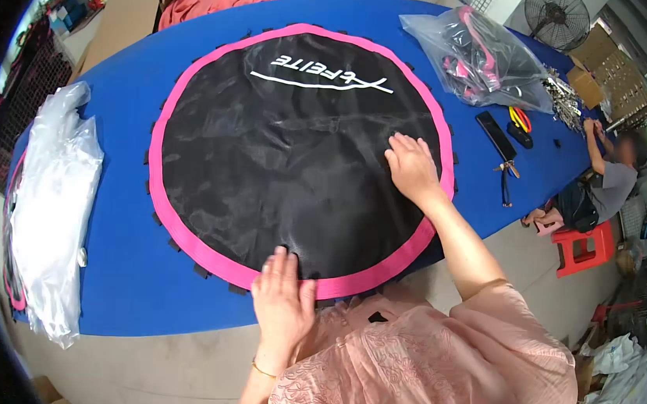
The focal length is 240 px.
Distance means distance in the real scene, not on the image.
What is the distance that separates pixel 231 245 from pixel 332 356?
0.852 feet

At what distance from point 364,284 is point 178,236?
1.191 ft

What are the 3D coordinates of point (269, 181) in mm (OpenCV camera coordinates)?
(-104, -38, 455)

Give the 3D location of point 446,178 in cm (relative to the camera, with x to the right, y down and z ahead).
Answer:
(26.4, -5.0, 47.1)

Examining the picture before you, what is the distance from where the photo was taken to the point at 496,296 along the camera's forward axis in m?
0.266

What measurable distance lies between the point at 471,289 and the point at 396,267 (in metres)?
0.147

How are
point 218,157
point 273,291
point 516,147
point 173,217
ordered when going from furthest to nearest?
point 516,147 > point 218,157 > point 173,217 > point 273,291

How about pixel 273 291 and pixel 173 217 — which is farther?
pixel 173 217

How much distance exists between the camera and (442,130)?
0.528 m

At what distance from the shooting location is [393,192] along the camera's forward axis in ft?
1.561

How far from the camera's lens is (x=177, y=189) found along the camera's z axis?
0.438 m

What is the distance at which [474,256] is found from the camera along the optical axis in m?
0.340

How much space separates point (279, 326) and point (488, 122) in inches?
30.72

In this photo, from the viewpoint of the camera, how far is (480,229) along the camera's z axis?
0.488 meters

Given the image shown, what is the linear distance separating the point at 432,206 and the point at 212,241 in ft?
1.332

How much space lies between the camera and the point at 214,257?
39.7 cm

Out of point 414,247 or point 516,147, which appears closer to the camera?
point 414,247

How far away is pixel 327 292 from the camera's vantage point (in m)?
0.401

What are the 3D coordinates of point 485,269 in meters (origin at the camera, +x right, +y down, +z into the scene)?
(0.271, 0.119, 0.330)

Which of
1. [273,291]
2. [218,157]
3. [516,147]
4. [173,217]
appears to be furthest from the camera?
[516,147]

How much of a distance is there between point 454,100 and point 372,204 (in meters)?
0.434

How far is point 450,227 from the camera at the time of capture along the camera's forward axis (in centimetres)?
37.2
